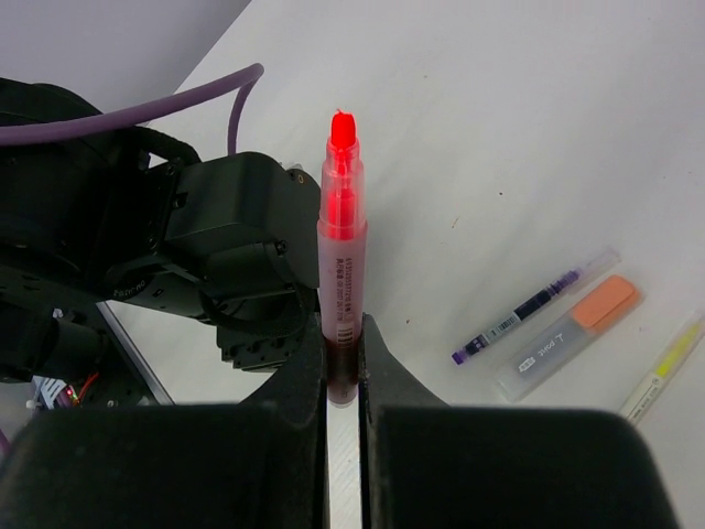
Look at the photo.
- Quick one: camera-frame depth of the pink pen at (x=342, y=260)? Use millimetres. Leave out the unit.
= 94
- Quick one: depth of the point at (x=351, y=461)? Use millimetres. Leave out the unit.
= 337
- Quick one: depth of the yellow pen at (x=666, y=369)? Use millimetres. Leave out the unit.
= 276
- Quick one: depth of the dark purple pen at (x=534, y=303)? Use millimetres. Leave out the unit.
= 320
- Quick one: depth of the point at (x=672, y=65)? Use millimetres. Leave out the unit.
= 354
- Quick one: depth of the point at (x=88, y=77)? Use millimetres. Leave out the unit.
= 623
